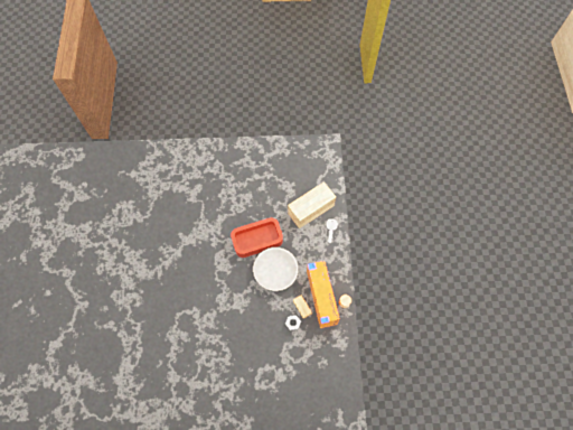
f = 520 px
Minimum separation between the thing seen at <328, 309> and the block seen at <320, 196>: 98 mm
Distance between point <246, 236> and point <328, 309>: 240 mm
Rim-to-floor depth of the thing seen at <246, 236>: 18 mm
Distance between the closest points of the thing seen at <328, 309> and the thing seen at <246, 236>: 80 mm
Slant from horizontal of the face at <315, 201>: 1°
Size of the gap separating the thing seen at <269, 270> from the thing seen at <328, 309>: 19 mm
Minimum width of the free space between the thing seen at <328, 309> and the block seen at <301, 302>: 10 mm
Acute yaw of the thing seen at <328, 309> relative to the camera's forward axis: 12°
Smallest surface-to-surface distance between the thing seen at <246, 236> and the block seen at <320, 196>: 35 mm
